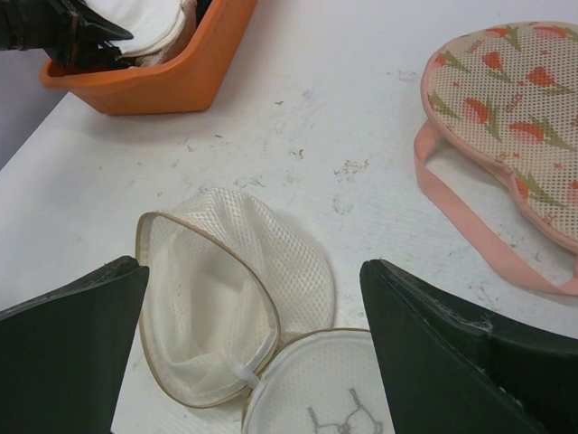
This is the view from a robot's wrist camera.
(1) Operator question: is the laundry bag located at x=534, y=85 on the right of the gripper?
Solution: yes
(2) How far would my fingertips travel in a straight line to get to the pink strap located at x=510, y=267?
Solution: 27.0 cm
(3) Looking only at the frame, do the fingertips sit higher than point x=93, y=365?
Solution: yes
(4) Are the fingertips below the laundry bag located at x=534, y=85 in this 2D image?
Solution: yes
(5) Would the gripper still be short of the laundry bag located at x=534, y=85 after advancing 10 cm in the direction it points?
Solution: yes
